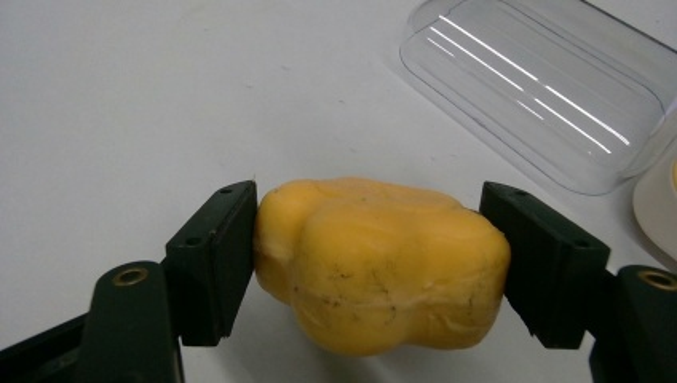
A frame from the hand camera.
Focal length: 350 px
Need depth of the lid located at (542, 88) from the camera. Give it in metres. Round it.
0.19 metres.
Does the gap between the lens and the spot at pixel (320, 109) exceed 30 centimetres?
No.
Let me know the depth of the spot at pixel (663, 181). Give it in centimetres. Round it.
13 centimetres.
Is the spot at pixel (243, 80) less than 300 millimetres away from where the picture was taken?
Yes.
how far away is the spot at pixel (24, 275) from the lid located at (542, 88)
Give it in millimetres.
249 millimetres.
